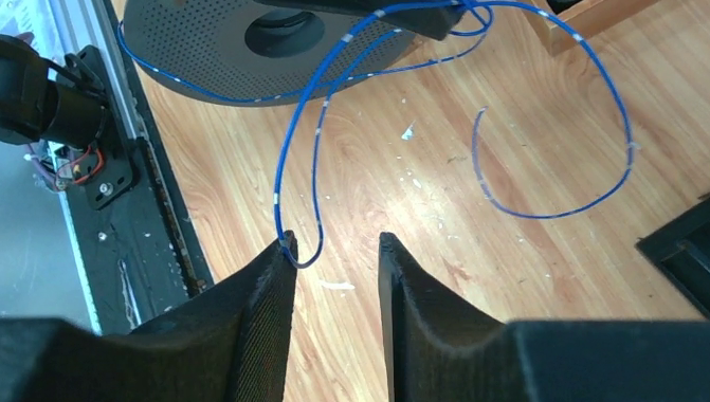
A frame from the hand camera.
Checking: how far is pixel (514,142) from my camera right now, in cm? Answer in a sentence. In this image, the depth of pixel (514,142) is roughly 33.4 centimetres.
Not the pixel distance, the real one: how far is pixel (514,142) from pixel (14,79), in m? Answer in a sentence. The straight-line distance between pixel (514,142) and pixel (14,79) is 0.434 metres.
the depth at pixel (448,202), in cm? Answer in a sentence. Relative to the camera, pixel (448,202) sits at a depth of 34.9 centimetres.
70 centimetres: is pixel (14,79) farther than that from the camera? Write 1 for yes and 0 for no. 0
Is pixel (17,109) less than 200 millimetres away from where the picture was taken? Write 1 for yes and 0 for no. 0
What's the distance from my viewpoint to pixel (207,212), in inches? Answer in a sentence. Pixel (207,212) lies at roughly 17.4 inches from the camera.
